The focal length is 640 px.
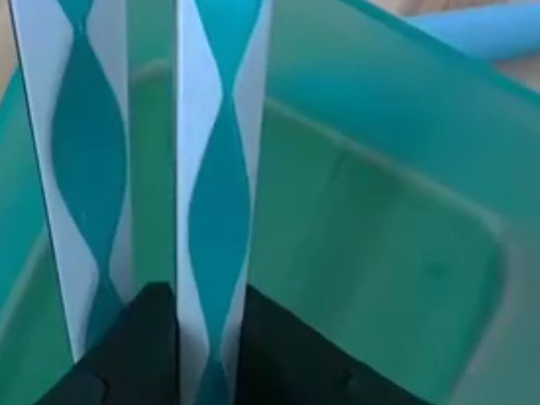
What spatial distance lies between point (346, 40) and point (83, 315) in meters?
0.095

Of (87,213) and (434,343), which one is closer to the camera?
(87,213)

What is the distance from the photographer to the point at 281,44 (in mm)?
153

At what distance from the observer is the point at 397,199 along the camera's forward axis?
16.3 cm

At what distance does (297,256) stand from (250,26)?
0.086 metres

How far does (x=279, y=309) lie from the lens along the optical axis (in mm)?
96

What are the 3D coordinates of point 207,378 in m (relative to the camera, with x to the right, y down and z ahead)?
(-0.009, 0.023, 0.085)

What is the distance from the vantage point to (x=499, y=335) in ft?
0.563

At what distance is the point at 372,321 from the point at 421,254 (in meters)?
0.020

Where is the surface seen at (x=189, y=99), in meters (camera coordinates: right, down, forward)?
(-0.010, -0.013, 0.079)

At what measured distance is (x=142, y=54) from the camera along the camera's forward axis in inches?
5.75

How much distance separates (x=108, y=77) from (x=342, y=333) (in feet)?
0.328

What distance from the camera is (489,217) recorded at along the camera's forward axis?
6.66 inches

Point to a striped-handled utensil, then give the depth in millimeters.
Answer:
(218,115), 80 millimeters

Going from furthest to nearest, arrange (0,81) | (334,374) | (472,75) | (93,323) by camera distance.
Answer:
(472,75)
(0,81)
(93,323)
(334,374)

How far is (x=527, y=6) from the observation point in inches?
6.33

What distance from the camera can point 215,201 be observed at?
0.082 metres

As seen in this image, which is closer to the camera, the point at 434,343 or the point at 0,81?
the point at 0,81
